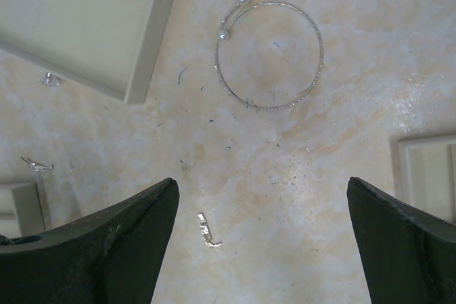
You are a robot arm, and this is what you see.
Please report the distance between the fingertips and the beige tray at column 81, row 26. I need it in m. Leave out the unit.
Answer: 0.319
